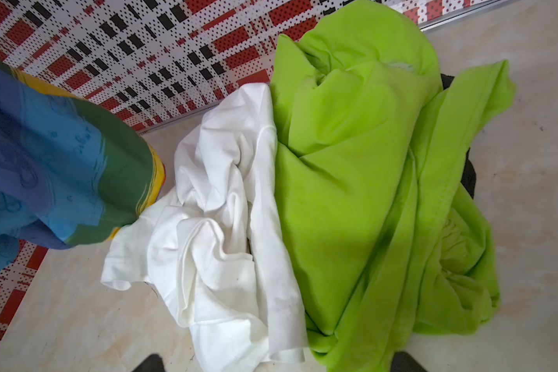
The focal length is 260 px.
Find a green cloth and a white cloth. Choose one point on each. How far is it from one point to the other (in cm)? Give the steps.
Green cloth: pixel (386, 227), depth ≈ 16.6 cm
White cloth: pixel (230, 292), depth ≈ 21.2 cm
Offset in the image plane ≈ 11.8 cm
Depth offset = 21.2 − 16.6 = 4.6 cm
Straight-line distance = √(offset in the image plane² + depth offset²) = √(11.8² + 4.6²) = 12.7 cm
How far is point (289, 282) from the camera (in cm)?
18.5
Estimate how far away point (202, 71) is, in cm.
52.5
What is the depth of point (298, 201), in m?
0.200
